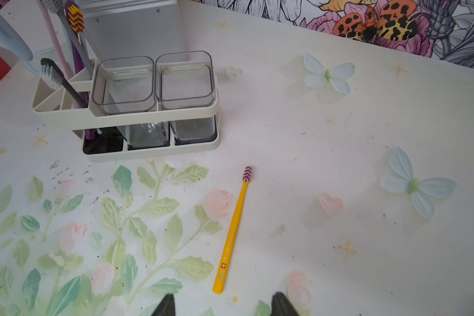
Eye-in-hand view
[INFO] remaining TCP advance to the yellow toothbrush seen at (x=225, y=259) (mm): 154
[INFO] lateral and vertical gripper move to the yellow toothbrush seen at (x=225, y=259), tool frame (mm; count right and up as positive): 2, -131
